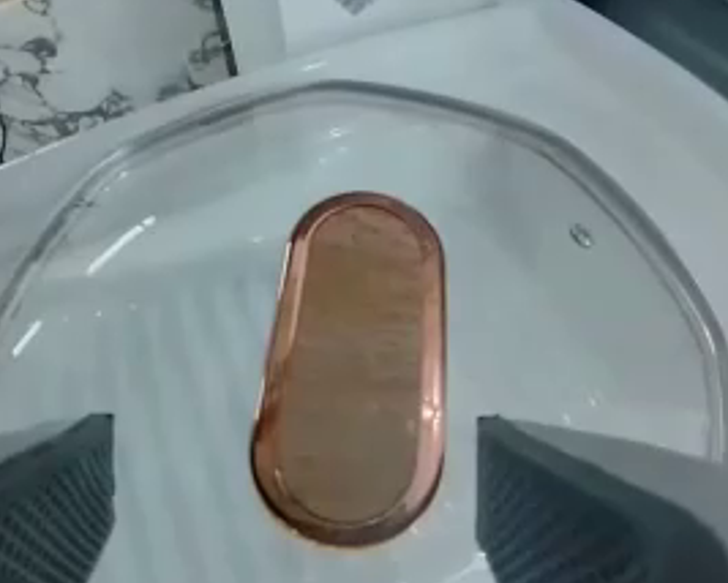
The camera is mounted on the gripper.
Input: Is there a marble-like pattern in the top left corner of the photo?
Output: Yes, there is.
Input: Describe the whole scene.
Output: A copper-coloured oblong with rounded ends lies in the middle of a pale area, with a clear curved rim around it. Two dark ridged gripper fingers reach in from the lower left and lower right. A white and grey marble-like pattern shows in the top left corner.
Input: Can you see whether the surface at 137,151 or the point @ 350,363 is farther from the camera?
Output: the surface at 137,151
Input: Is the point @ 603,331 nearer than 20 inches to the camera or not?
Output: yes
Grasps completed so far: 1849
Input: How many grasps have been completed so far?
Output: 1849 grasps
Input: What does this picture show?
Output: A long, rounded copper-coloured object, like a small tray, sits between two dark gripper fingers on a pale surface.
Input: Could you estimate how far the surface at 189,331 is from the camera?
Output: about 7.0 inches
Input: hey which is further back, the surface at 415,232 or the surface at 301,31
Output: the surface at 301,31
